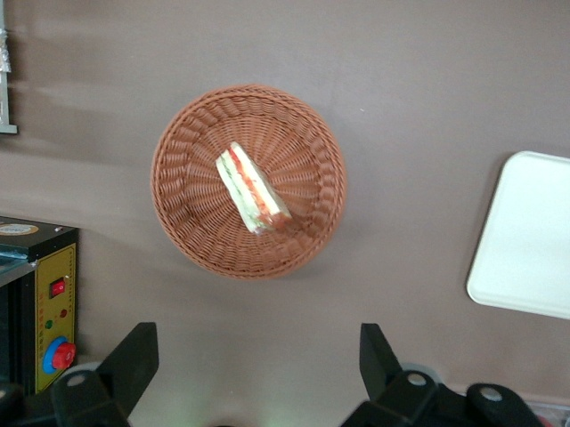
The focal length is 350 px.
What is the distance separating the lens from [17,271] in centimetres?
45.5

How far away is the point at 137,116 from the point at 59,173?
6.58 inches

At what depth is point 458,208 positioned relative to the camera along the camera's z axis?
22.65 inches

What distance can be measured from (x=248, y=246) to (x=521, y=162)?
46.5 centimetres

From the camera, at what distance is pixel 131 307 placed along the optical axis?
622 mm

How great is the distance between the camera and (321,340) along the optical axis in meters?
0.629

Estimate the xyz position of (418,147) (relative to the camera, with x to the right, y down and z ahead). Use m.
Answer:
(0.211, -0.115, 0.556)

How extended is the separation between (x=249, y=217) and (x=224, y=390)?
1.270 ft

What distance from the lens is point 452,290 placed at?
0.606 metres

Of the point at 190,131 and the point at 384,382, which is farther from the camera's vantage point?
the point at 190,131

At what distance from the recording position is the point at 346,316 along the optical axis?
0.619 meters

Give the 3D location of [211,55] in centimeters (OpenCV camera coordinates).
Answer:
(-11.7, -25.2, 53.2)

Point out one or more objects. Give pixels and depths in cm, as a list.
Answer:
- flat cream tray (530, 240): 58.1 cm
- round reddish-brown wicker basket (187, 178): 55.8 cm
- sandwich (252, 189): 47.7 cm
- black control box (40, 302): 51.0 cm

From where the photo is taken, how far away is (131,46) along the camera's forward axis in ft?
1.741

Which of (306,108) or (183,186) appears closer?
(306,108)

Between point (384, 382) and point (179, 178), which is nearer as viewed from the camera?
point (384, 382)

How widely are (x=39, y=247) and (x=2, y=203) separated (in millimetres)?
172

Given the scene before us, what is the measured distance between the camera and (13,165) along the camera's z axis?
0.571m
